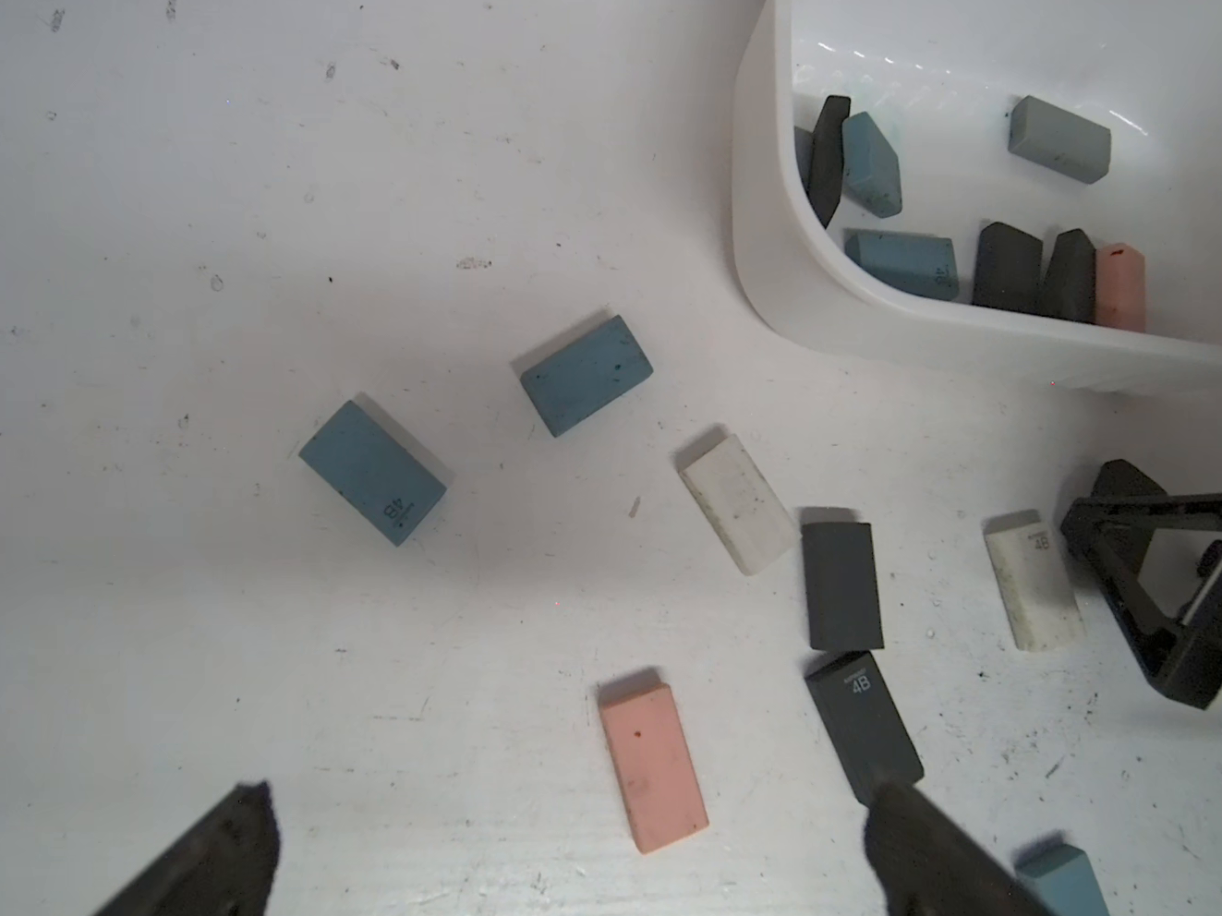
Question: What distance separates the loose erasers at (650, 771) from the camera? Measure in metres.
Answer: It's 0.21 m away.

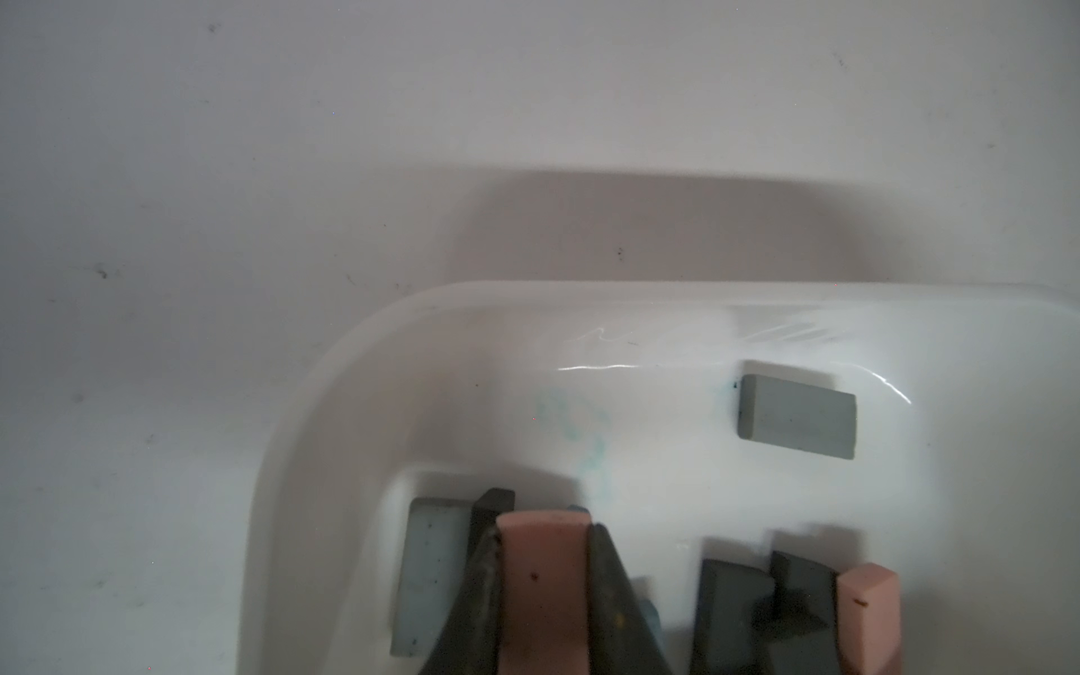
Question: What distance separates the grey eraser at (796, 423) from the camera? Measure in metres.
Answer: It's 0.15 m away.

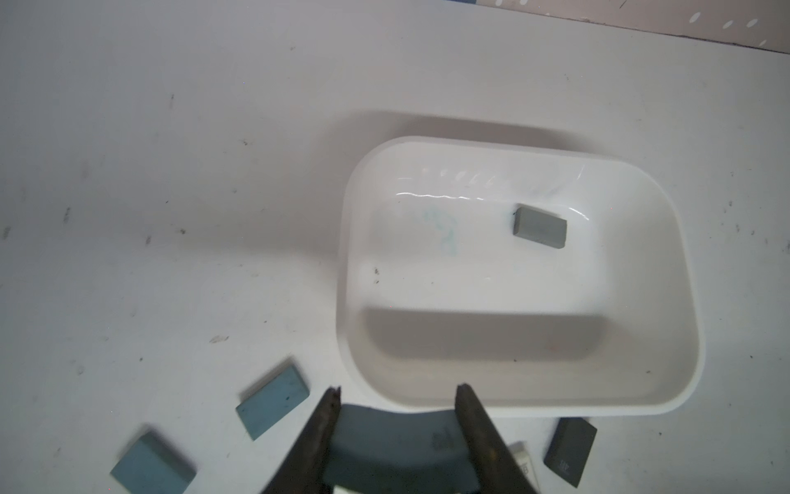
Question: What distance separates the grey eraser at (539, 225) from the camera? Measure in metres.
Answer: It's 0.25 m away.

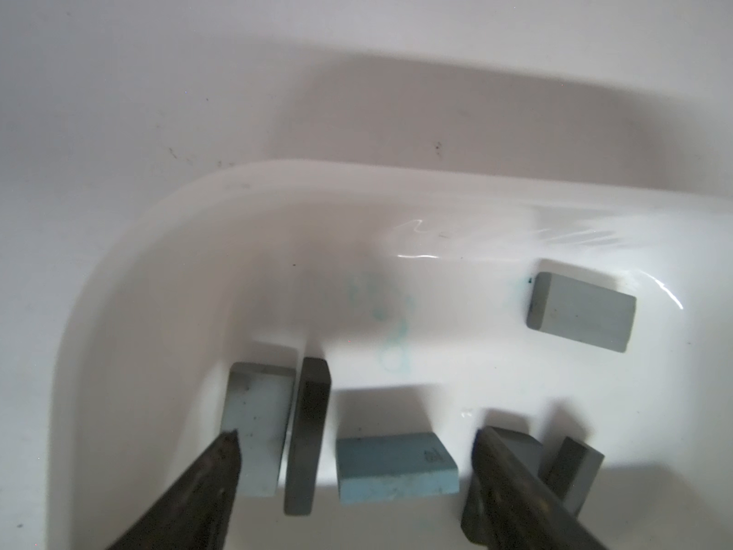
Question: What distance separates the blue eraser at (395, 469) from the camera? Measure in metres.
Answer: It's 0.12 m away.

